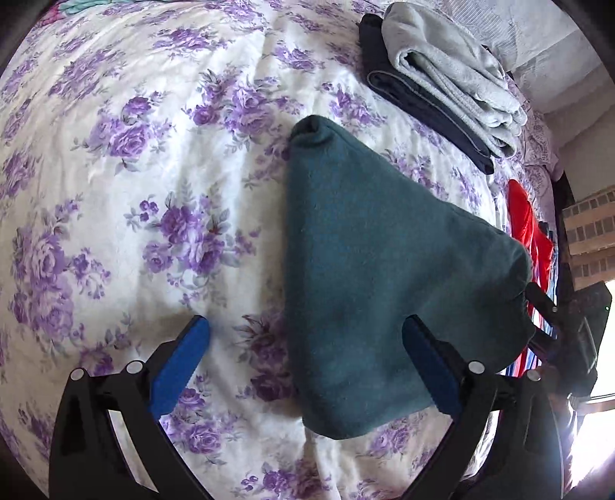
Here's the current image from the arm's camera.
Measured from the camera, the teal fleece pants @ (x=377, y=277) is 126 millimetres away.
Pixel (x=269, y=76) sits 142 millimetres from the camera.
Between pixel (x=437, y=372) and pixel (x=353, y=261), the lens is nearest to pixel (x=437, y=372).
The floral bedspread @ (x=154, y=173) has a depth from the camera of 98 millimetres.
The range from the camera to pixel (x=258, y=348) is 110 millimetres.
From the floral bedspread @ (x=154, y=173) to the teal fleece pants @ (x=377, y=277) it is 132 millimetres.
